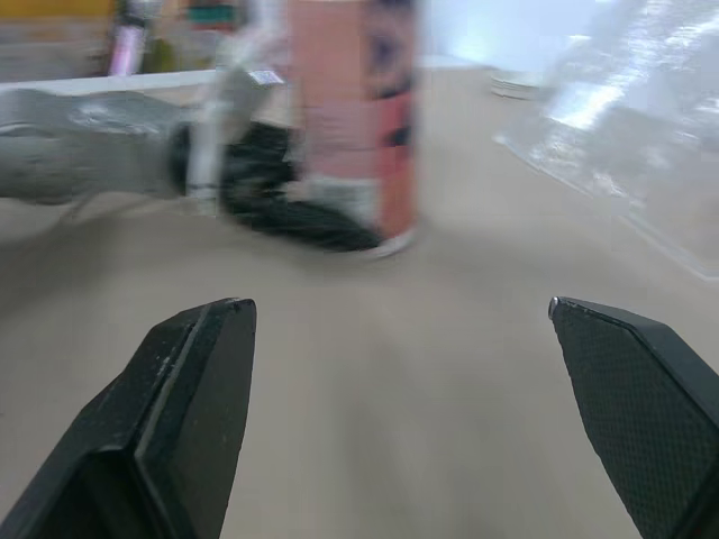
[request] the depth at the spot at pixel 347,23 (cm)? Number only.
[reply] 19.9
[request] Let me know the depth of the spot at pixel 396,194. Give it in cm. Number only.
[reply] 25.8
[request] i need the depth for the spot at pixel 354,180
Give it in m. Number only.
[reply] 0.247
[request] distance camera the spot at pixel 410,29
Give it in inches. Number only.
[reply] 8.4
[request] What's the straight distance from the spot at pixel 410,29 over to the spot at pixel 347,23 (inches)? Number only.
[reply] 1.3
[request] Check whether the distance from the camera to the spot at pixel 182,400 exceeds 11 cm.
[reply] no
